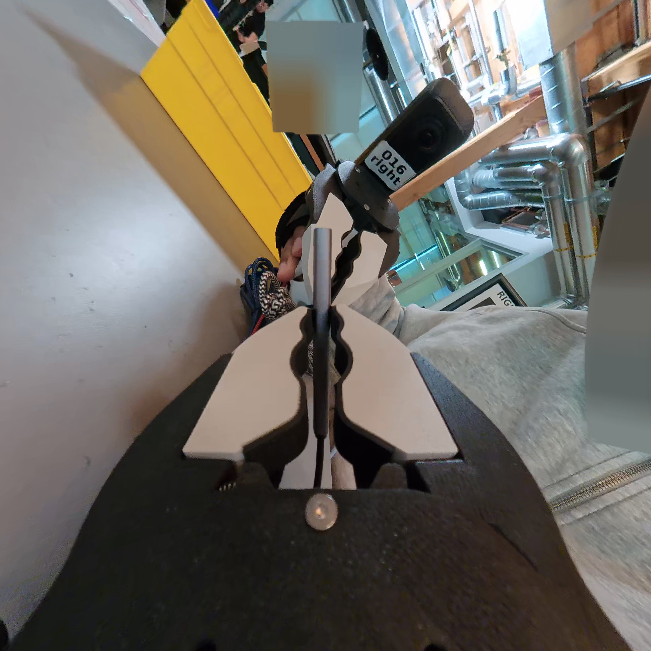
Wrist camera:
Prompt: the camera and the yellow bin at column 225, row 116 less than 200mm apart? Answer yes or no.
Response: no

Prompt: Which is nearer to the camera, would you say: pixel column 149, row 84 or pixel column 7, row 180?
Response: pixel column 7, row 180

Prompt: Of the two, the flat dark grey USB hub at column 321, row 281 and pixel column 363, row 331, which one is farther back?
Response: the flat dark grey USB hub at column 321, row 281

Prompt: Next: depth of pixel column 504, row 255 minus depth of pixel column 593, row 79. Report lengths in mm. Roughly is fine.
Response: ~1298mm

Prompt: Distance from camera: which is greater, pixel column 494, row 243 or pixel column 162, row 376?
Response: pixel column 494, row 243

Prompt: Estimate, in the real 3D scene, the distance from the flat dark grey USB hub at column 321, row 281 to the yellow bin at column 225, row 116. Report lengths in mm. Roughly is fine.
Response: ~320mm

